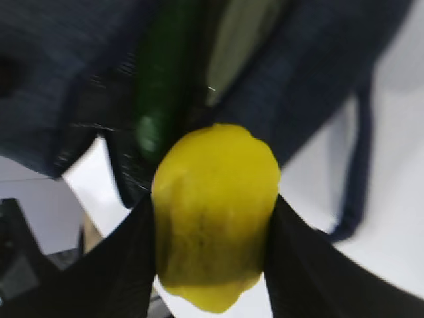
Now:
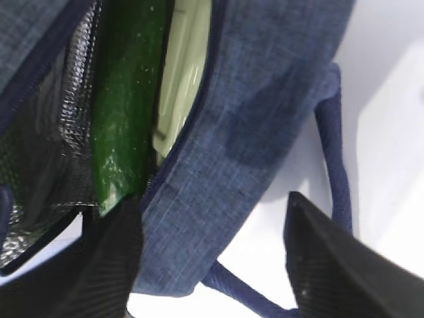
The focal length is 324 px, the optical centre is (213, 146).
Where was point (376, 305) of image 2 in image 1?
on the gripper
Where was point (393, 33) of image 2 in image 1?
out of view
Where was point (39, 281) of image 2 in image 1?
on the gripper
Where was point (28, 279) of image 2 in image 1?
on the gripper
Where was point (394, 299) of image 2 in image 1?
on the gripper
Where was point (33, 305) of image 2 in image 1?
on the gripper
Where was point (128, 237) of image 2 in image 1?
on the gripper
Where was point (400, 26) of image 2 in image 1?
out of view
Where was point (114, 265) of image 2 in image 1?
on the gripper
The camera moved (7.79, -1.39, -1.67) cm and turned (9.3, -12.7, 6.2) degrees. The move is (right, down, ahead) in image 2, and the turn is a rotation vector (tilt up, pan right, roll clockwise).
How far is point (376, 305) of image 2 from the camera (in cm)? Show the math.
Same point in image 1: it moves with the camera, so can't triangulate
Depth by eye: about 5.8 cm
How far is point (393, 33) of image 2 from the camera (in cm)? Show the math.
Same point in image 1: out of view, so can't triangulate
Depth by eye: about 18.0 cm
